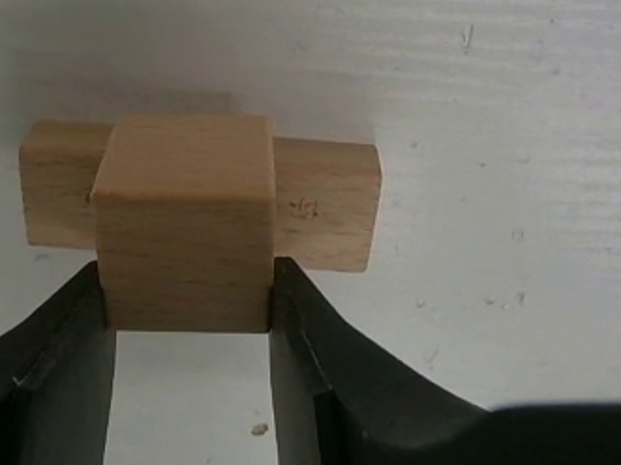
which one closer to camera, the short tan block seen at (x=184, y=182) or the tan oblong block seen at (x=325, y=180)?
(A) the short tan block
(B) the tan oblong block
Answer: A
